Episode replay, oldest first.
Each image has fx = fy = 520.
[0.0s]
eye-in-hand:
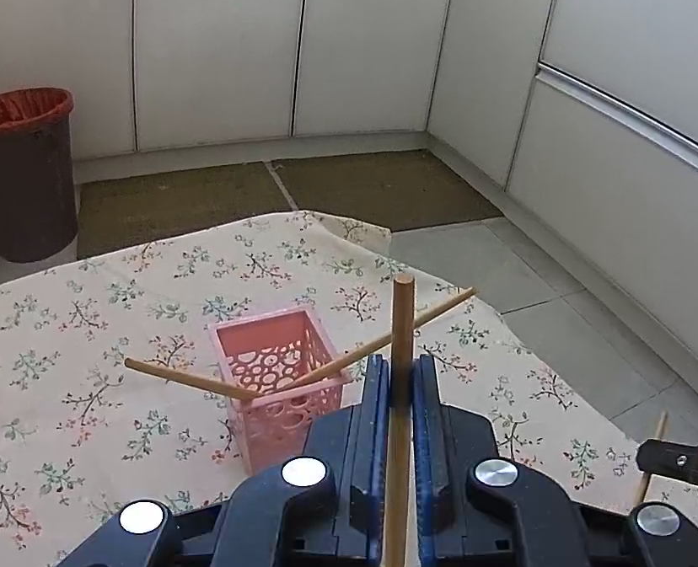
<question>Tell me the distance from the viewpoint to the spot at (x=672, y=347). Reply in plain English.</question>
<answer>The distance from the camera to the spot at (x=672, y=347) is 83.3 centimeters.</answer>
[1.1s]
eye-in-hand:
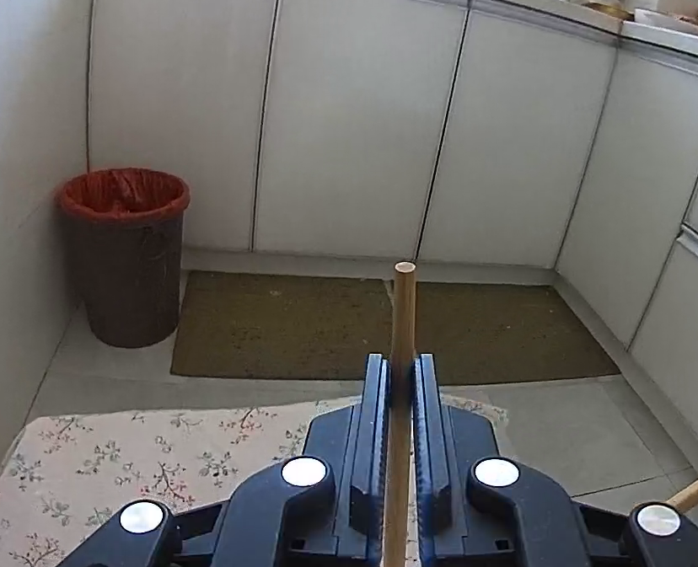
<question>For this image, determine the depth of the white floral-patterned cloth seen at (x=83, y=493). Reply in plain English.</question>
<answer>The white floral-patterned cloth seen at (x=83, y=493) lies at roughly 41.9 centimeters from the camera.</answer>
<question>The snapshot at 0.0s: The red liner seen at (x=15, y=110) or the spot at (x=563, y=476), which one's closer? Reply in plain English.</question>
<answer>Between the spot at (x=563, y=476) and the red liner seen at (x=15, y=110), the one that comes first in depth is the spot at (x=563, y=476).</answer>
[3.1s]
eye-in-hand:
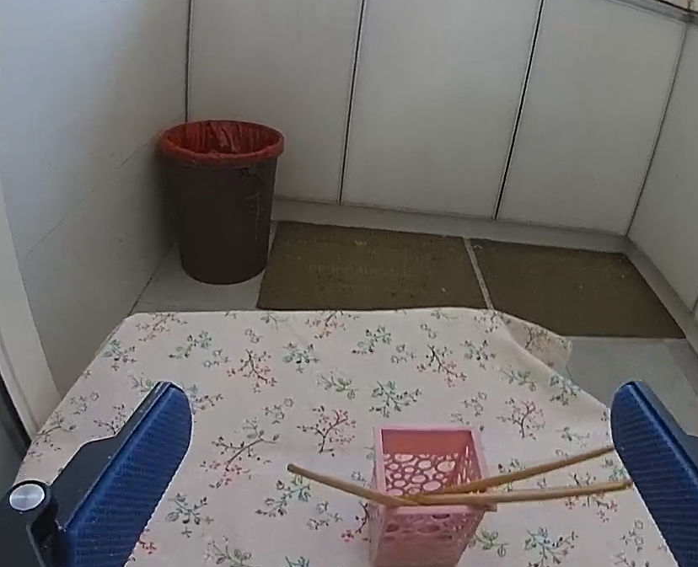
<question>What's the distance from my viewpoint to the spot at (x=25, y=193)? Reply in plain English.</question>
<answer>Judging by eye, the spot at (x=25, y=193) is 57.2 centimeters from the camera.</answer>
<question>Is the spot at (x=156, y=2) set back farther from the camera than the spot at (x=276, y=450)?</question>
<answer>yes</answer>
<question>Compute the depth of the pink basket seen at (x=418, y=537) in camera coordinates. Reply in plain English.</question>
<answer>The pink basket seen at (x=418, y=537) sits 33.4 centimeters from the camera.</answer>
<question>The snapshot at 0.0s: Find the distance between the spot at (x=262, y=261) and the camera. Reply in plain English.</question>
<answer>The depth at the spot at (x=262, y=261) is 56.8 centimeters.</answer>
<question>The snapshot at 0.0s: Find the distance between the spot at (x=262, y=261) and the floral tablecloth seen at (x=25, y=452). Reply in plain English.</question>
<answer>The spot at (x=262, y=261) and the floral tablecloth seen at (x=25, y=452) sit about 32.3 centimeters from each other.</answer>
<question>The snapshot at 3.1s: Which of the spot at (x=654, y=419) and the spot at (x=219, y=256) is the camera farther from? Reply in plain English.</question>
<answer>Ranking the spot at (x=654, y=419) and the spot at (x=219, y=256) by depth, the farther comes out as the spot at (x=219, y=256).</answer>
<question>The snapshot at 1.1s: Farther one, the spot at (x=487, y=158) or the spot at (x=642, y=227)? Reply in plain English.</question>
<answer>Between the spot at (x=487, y=158) and the spot at (x=642, y=227), the object deeper in the scene is the spot at (x=487, y=158).</answer>
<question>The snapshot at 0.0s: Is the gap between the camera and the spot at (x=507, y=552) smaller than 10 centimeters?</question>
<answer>yes</answer>
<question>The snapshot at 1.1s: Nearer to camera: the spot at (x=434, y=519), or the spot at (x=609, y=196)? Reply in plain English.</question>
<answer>In the comparison between the spot at (x=434, y=519) and the spot at (x=609, y=196), the closer to the camera is the spot at (x=434, y=519).</answer>
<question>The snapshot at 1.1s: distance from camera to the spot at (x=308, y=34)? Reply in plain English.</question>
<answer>From the lens, the spot at (x=308, y=34) is about 96.7 centimeters away.</answer>
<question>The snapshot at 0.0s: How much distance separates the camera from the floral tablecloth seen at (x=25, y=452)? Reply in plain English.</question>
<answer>The camera's distance to the floral tablecloth seen at (x=25, y=452) comes out to 34.7 centimeters.</answer>
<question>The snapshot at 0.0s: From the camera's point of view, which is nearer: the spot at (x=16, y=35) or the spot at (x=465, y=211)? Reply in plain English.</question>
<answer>Of the spot at (x=16, y=35) and the spot at (x=465, y=211), nearest the camera position is the spot at (x=16, y=35).</answer>
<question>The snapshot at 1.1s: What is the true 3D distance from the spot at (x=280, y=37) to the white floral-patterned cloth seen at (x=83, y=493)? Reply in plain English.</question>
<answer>Between the spot at (x=280, y=37) and the white floral-patterned cloth seen at (x=83, y=493), the distance is 88.8 centimeters.</answer>
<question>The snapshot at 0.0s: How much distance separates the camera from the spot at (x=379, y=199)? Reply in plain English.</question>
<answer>From where the picture was taken, the spot at (x=379, y=199) is about 125.8 centimeters away.</answer>
